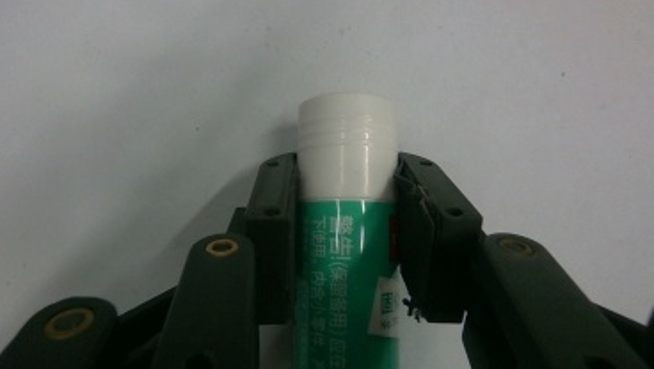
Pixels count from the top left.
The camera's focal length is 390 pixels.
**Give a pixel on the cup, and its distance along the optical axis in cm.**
No cup in view, so I can't say.

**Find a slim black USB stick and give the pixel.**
I don't see a slim black USB stick.

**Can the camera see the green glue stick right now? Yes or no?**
Yes

